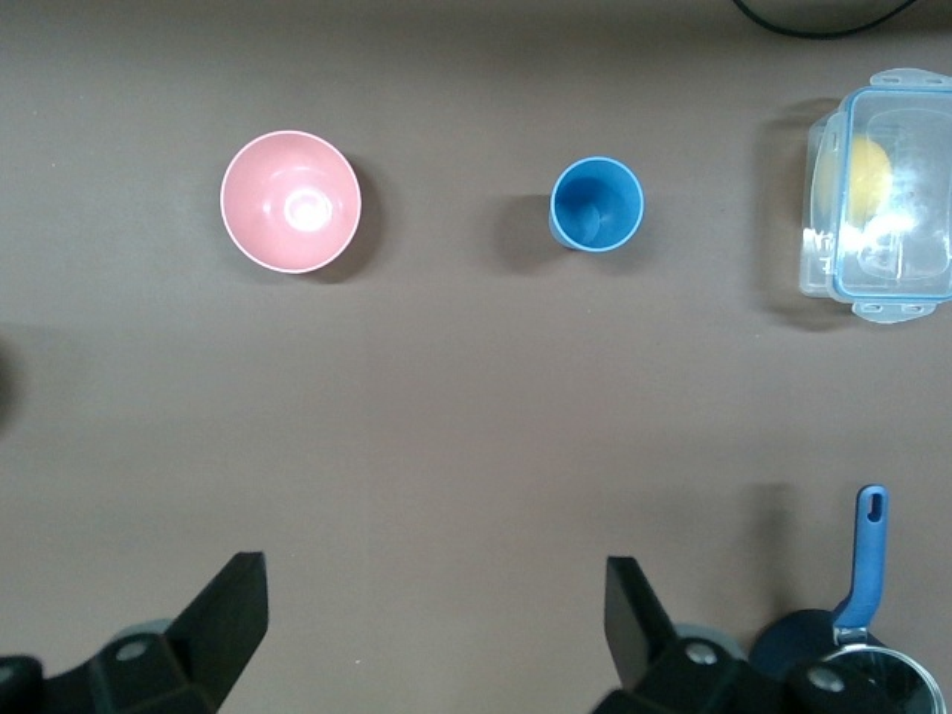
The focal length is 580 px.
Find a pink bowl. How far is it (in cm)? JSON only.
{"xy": [289, 186], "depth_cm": 58.5}
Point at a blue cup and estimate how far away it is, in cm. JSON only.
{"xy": [597, 207], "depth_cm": 60.3}
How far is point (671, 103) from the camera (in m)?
0.604
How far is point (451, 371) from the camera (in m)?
0.623
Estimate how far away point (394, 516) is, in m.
0.635
